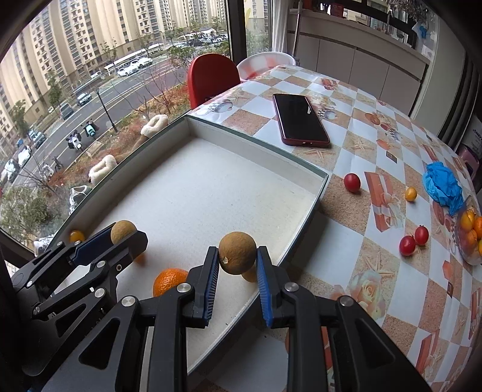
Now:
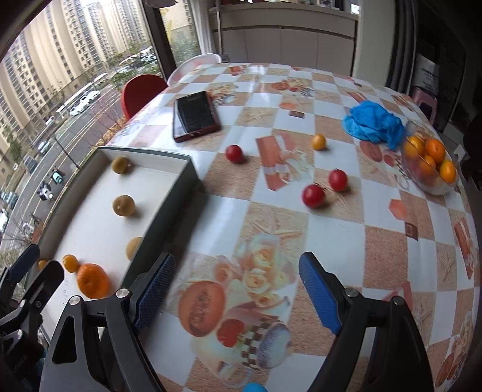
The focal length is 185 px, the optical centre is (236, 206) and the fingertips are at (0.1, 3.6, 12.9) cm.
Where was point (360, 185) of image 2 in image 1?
[430, 242]
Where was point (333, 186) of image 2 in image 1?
[417, 240]
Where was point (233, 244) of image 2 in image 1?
[349, 275]
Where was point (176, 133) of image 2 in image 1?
[284, 133]
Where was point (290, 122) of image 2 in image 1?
[388, 164]
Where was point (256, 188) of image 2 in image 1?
[368, 225]
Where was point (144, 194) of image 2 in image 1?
[252, 194]
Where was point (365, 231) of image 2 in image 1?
[428, 283]
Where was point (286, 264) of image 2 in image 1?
[381, 300]
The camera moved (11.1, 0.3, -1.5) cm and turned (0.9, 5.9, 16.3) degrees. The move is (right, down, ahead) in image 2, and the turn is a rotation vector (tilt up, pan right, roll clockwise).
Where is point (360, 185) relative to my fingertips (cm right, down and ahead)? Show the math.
Same point in image 1: (430, 242)
Lens distortion: too large to triangulate
Estimated depth ~ 18.8 cm
Right of the camera ~ 15.1 cm
Down from the camera ~ -2.5 cm
Offset = (right, down, depth) - fingertips = (15.1, -2.5, 18.8) - (0.1, 3.6, 12.9) = (15.0, -6.1, 5.9) cm
Between the fingers? no
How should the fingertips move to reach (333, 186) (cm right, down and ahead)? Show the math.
Same point in image 1: (417, 240)
Lens distortion: too large to triangulate
Estimated depth ~ 18.0 cm
Right of the camera ~ 10.4 cm
Down from the camera ~ -2.1 cm
Offset = (right, down, depth) - fingertips = (10.4, -2.1, 18.0) - (0.1, 3.6, 12.9) = (10.3, -5.7, 5.1) cm
Between the fingers? no
